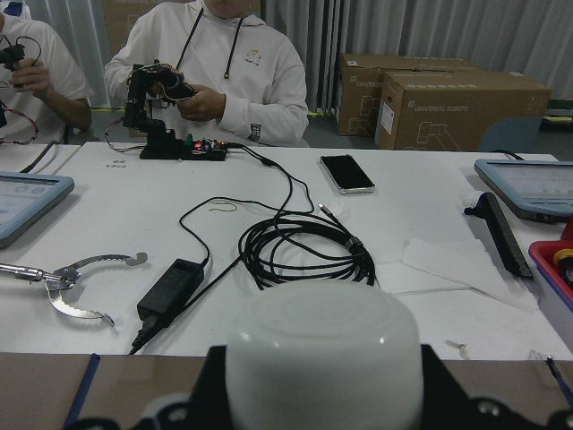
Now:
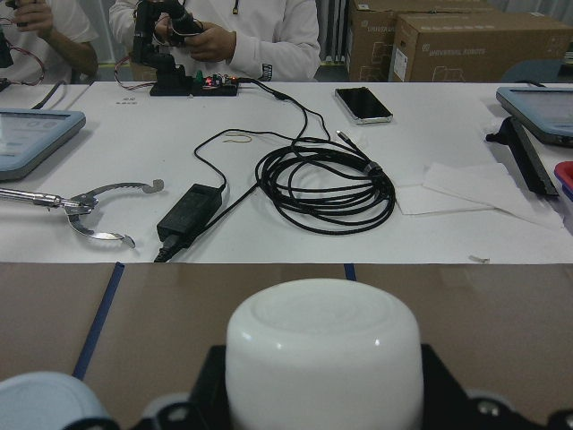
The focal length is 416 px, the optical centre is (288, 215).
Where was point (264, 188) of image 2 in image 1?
[246, 263]
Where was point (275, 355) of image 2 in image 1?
moved
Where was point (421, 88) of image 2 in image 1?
[403, 156]
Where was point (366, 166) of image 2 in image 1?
[347, 240]
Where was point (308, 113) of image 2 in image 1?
[293, 181]
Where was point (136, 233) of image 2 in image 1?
[116, 310]
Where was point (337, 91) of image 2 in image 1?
[322, 158]
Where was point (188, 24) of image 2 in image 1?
[180, 90]
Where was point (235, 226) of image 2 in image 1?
[216, 303]
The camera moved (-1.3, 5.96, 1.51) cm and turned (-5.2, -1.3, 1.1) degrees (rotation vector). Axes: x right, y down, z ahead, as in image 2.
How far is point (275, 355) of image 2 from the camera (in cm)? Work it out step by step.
Match in image 1: it moved, so can't triangulate
Estimated depth ≈ 10.6 cm
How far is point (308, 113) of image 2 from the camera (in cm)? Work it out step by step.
Match in image 1: (293, 181)
Lens distortion: small
Corrected for the turn = (293, 181) rotated by (5.2, 1.3, -1.1) degrees = (302, 142)
Parallax in y = 142 − 113 = 29 px
Pixels from centre = 142 − 215 = -73 px
Depth = (focal length × move down − pixels from centre × move ahead) / parallax = (416 × 5.96 − (-73) × 1.51) / 29 = (2479.36 − (-110.23)) / 29 = 2589.59 / 29 = 89.3 cm
